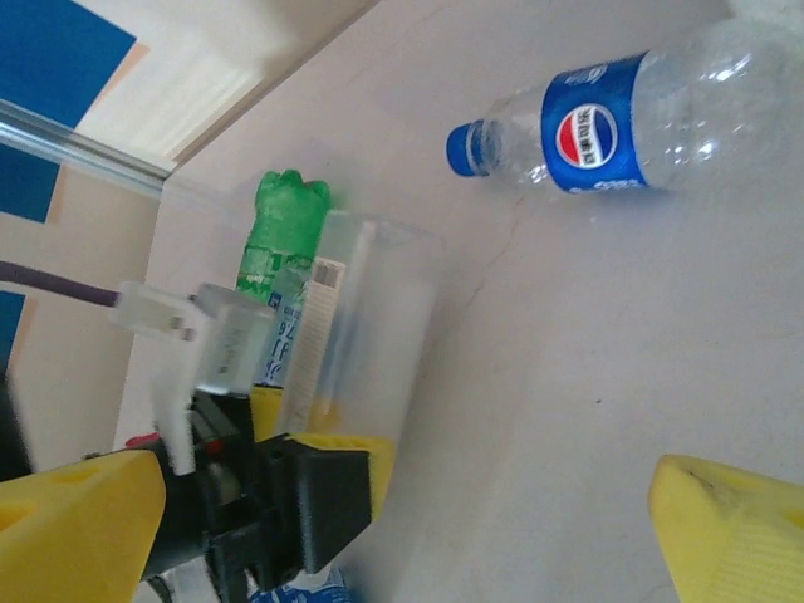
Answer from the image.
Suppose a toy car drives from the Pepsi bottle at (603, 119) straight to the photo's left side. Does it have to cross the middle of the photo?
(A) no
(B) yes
(B) yes
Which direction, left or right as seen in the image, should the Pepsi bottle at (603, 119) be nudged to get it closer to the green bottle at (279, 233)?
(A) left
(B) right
(A) left
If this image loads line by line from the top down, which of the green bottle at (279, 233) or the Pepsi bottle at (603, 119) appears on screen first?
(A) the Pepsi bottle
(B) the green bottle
(A) the Pepsi bottle
